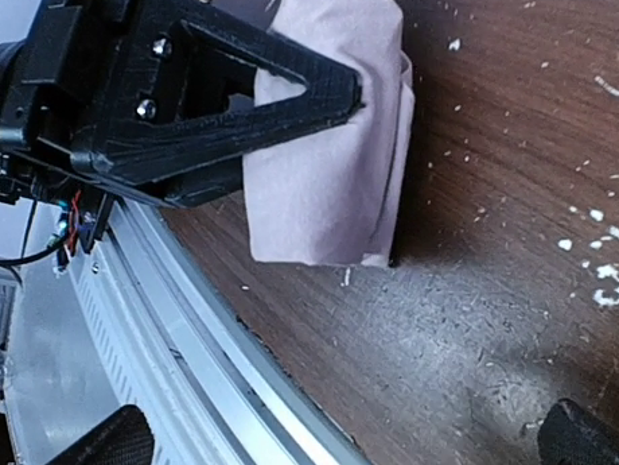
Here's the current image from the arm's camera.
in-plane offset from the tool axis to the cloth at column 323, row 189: 0.006 m to the left / 0.034 m up
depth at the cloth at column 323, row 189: 0.134 m
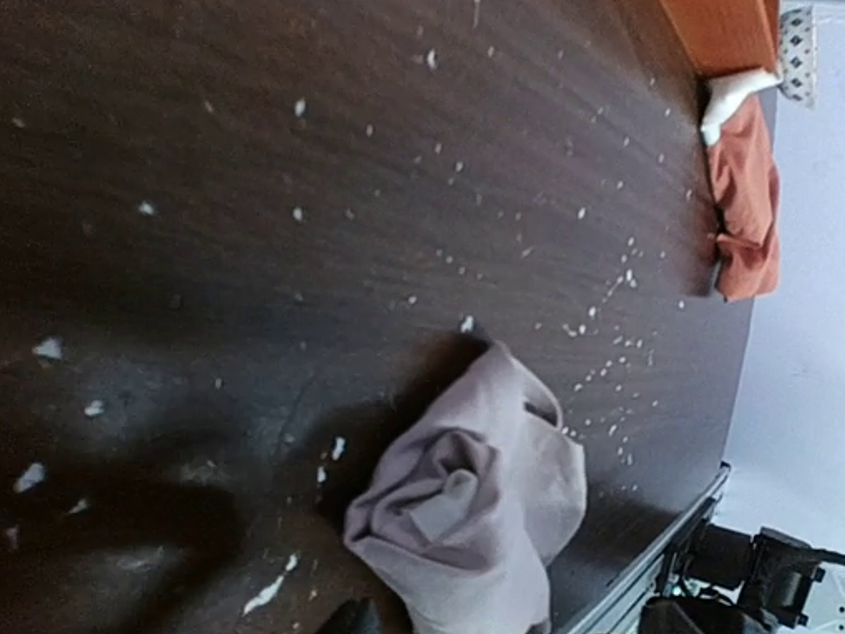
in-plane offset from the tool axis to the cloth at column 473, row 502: 0.009 m to the left / 0.001 m up
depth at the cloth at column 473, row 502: 0.125 m
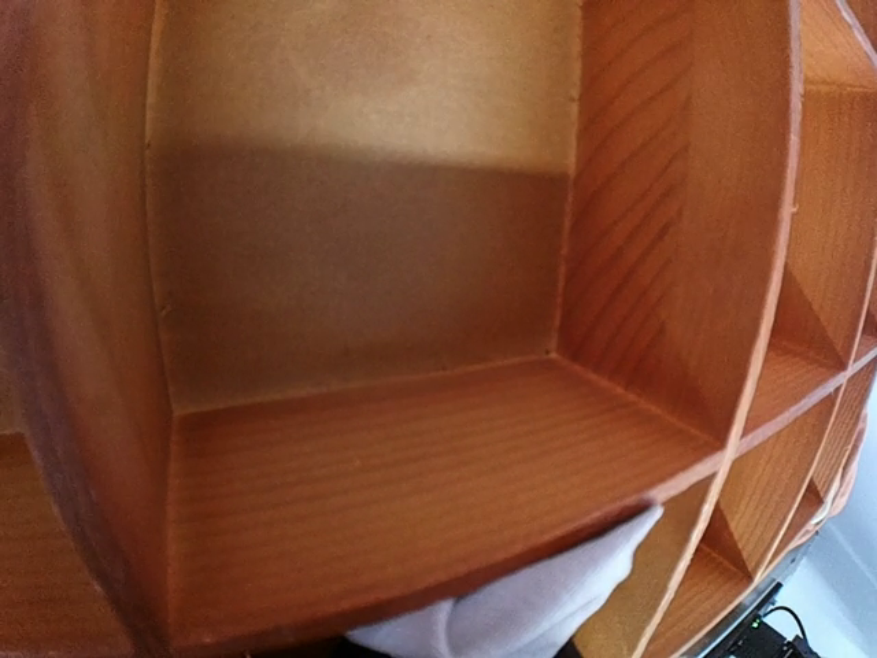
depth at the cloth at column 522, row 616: 0.047 m
